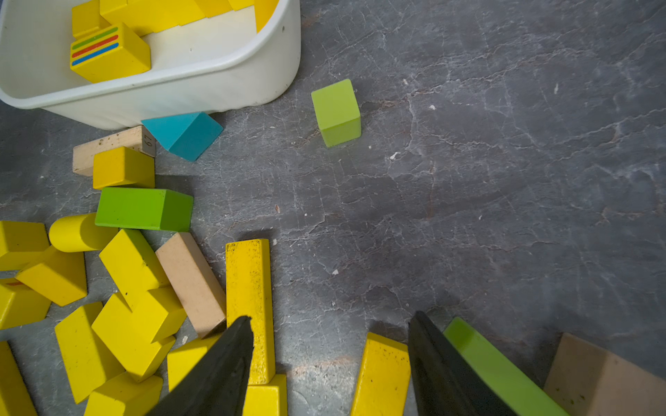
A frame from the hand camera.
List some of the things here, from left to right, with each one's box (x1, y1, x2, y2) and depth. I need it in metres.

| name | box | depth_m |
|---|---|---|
| white plastic bin | [0, 0, 301, 130] | 0.145 |
| yellow wooden block | [16, 246, 87, 306] | 0.191 |
| yellow wooden block | [49, 213, 118, 252] | 0.185 |
| yellow wooden block | [55, 302, 125, 404] | 0.179 |
| yellow wooden block | [72, 0, 111, 40] | 0.224 |
| yellow wooden block | [84, 372, 163, 416] | 0.159 |
| yellow wooden block | [92, 293, 175, 382] | 0.172 |
| yellow wooden block | [93, 147, 155, 189] | 0.189 |
| green rectangular block | [95, 187, 194, 232] | 0.176 |
| yellow wooden block | [100, 229, 169, 310] | 0.187 |
| yellow wooden block | [132, 287, 187, 343] | 0.166 |
| natural wood block | [156, 233, 226, 338] | 0.174 |
| yellow wooden block | [167, 335, 221, 391] | 0.152 |
| yellow wooden block | [226, 239, 275, 384] | 0.169 |
| yellow wooden block | [242, 374, 288, 416] | 0.154 |
| light green cube | [311, 79, 361, 147] | 0.164 |
| yellow wooden block | [351, 332, 411, 416] | 0.146 |

